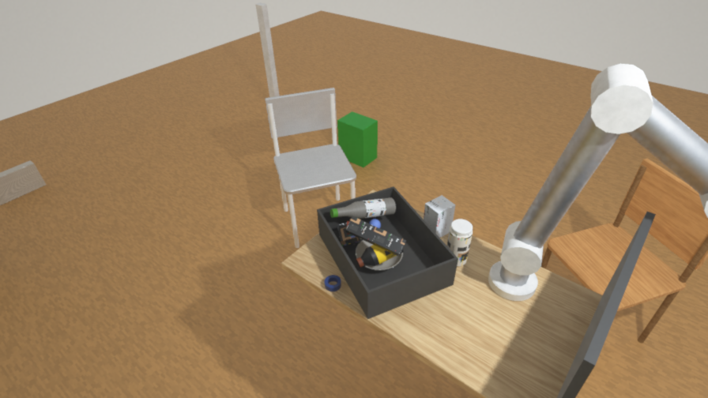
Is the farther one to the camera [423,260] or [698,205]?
[698,205]

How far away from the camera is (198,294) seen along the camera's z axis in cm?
245.4

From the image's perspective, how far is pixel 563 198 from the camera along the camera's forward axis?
3.502ft

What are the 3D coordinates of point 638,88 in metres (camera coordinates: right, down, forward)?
(0.559, -0.217, 0.845)

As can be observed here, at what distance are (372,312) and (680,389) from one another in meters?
1.702

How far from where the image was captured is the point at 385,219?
5.245 ft

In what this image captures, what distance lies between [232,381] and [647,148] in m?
1.913

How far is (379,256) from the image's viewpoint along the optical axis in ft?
4.405

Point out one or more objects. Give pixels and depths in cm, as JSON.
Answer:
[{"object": "bottle", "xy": [366, 208], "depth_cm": 146.6}, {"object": "jar", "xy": [460, 239], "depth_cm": 133.4}, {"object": "box", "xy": [439, 215], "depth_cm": 144.2}]

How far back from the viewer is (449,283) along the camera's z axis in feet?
4.394

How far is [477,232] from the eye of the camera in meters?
2.811

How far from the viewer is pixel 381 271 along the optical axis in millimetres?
1401

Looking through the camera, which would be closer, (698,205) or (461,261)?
(461,261)

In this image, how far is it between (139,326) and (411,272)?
5.478 feet

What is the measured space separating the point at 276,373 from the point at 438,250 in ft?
3.839

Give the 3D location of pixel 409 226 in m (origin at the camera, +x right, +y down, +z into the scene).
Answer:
(0.197, 0.096, 1.516)

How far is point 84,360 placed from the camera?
214.5cm

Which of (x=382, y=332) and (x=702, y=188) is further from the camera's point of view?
(x=382, y=332)
